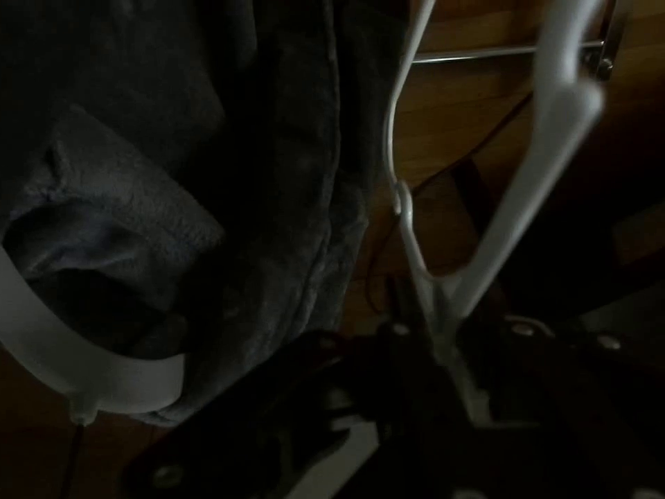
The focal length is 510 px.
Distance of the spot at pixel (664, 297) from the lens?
67.7 centimeters.
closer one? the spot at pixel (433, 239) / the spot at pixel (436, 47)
The spot at pixel (436, 47).
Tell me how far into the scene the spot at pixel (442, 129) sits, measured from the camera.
96.0 centimeters.
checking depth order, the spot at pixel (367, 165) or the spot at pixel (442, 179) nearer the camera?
The spot at pixel (367, 165).
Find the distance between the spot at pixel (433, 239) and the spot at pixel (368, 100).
62.4 centimeters.
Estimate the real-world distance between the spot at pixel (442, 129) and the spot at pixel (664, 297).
47.0 centimeters.
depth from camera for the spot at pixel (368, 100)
55.6 centimeters.
